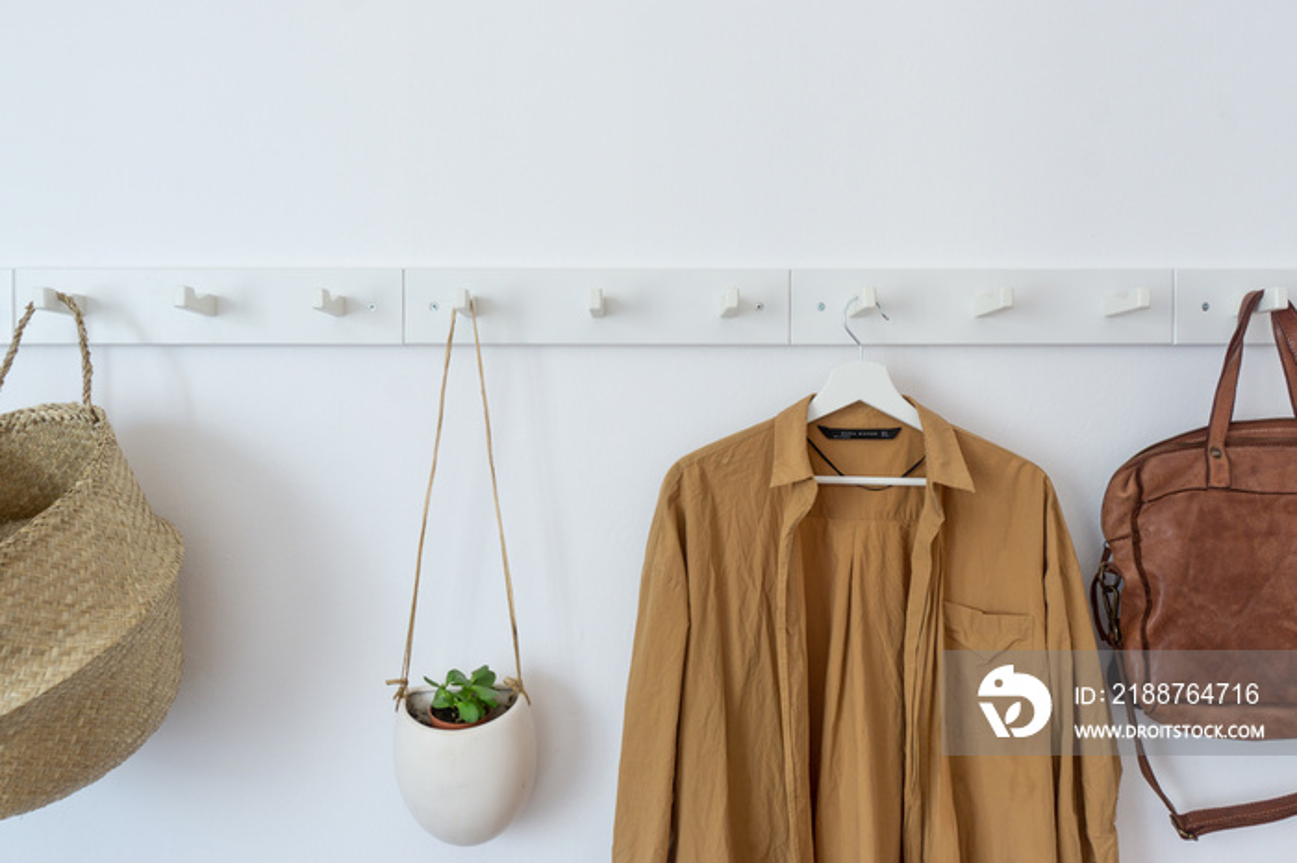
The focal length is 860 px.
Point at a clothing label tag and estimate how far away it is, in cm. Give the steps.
Location: (858, 434)
Opposite edges: (819, 432), (899, 432)
Span in pixels = 899 - 819 = 80 px
Real span ~ 9.2 cm
Depth = focal length * real span / span in pixels = 860 * 9.2 / 80 = 98.9 cm
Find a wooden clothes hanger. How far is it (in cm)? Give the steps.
Location: (868, 393)
Opposite edges: (847, 302), (879, 484)
Span in pixels = sqrt((879 - 847)**2 + (484 - 302)**2) = 185 px
Real span ~ 20.9 cm
Depth = focal length * real span / span in pixels = 860 * 20.9 / 185 = 97.2 cm
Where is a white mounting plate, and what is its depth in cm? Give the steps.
Location: (236, 306)
Opposite edges: (17, 306), (402, 310)
Span in pixels = sqrt((402 - 17)**2 + (310 - 306)**2) = 385 px
Real span ~ 45.4 cm
Depth = focal length * real span / span in pixels = 860 * 45.4 / 385 = 101.4 cm
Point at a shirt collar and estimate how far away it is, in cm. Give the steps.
Location: (932, 447)
Opposite edges: (775, 443), (962, 454)
Span in pixels = sqrt((962 - 775)**2 + (454 - 443)**2) = 187 px
Real span ~ 20.4 cm
Depth = focal length * real span / span in pixels = 860 * 20.4 / 187 = 93.8 cm
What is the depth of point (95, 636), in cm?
81.4
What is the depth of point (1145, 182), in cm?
105.5
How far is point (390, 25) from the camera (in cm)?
101.8
